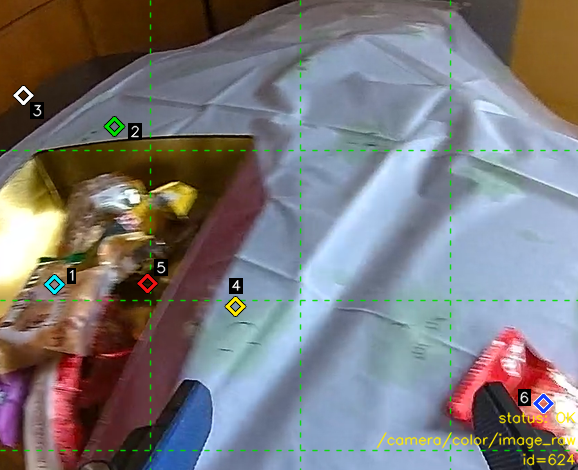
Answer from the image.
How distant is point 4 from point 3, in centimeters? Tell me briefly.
Just about 90.1cm.
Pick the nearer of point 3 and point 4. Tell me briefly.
Point 4 is nearer.
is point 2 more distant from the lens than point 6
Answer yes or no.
yes
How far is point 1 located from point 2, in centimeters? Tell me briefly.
Somewhere around 31.9cm.
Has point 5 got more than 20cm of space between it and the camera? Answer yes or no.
yes
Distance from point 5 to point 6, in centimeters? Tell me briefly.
Straight line: 25.9cm.
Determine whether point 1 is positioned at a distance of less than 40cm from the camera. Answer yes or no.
yes
